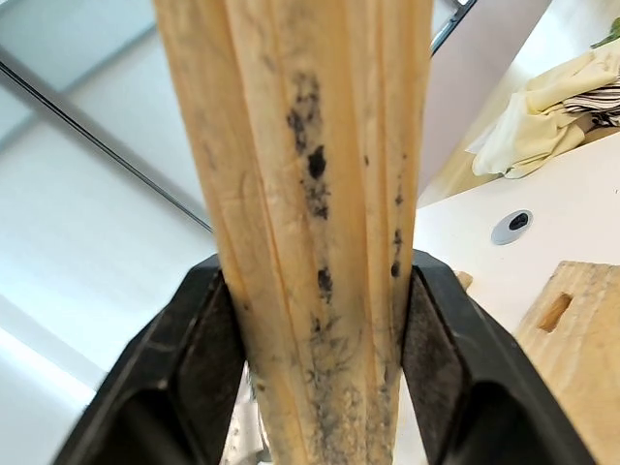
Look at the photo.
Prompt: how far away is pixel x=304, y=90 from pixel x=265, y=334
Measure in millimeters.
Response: 53 mm

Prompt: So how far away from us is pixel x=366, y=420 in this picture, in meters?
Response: 0.085 m

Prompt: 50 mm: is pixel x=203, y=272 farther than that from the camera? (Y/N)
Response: Y

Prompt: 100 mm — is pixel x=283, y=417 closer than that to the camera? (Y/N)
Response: Y

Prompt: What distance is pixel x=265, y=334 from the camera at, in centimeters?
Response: 7.0 cm

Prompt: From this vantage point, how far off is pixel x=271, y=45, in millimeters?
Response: 49 mm

